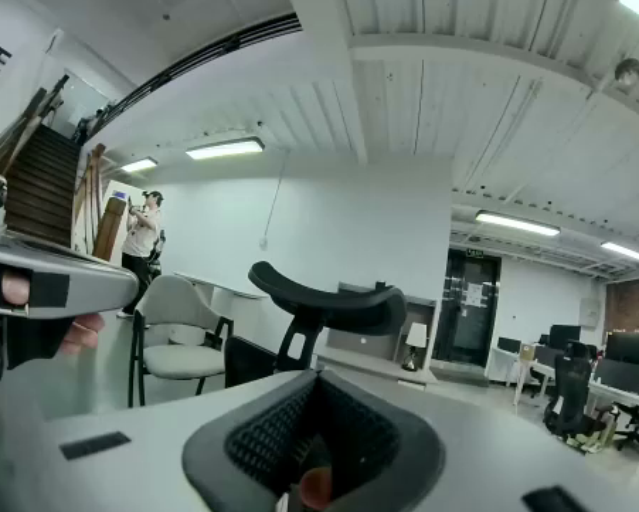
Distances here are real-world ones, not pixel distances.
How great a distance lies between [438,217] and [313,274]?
1370 millimetres

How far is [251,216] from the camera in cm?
255.5

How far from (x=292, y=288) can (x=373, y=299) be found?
5.53 inches

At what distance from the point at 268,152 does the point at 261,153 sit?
0.113 meters

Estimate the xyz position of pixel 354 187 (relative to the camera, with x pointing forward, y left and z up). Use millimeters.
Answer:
(2273, -385, 743)

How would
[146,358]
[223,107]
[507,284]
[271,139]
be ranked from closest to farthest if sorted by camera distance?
[146,358] → [223,107] → [271,139] → [507,284]

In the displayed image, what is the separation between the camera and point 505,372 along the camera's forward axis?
3.311 metres

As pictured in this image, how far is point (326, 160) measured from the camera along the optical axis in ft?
8.081

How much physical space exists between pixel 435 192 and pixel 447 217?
0.300m

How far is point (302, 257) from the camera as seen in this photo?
7.330 ft

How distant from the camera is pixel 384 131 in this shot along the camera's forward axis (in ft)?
6.637

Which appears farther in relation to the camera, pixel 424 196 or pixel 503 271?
pixel 503 271

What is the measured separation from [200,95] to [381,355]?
9.587 feet

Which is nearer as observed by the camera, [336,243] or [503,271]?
[336,243]

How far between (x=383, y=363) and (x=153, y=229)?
3273 millimetres

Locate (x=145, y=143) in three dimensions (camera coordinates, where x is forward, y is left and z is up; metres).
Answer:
(2.803, 2.915, 1.927)

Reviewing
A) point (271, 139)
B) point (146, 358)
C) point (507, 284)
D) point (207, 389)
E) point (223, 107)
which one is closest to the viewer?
point (146, 358)

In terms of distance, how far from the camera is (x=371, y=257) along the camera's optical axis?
2039mm

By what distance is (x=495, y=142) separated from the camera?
5.438 ft

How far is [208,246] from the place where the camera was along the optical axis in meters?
2.642

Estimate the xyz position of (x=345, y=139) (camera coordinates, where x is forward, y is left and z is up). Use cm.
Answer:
(230.1, -29.3, 133.6)

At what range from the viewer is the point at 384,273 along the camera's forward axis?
1.967 m
